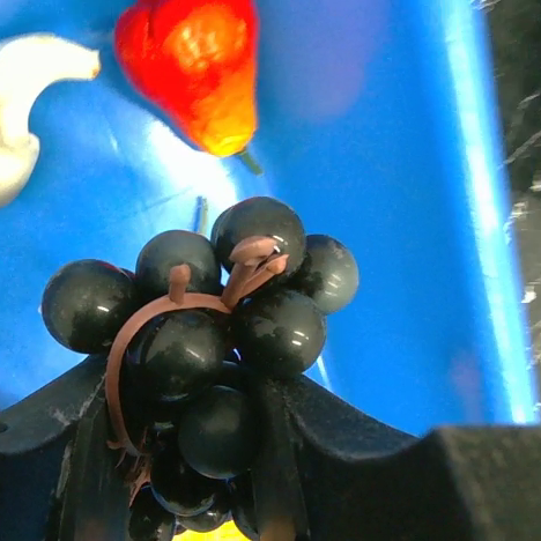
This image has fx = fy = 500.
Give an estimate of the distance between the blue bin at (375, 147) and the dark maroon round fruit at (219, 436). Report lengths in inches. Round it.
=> 5 in
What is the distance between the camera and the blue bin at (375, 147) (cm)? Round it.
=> 17 cm
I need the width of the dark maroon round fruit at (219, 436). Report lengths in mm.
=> 17 mm
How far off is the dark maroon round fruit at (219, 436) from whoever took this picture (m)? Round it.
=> 0.10 m
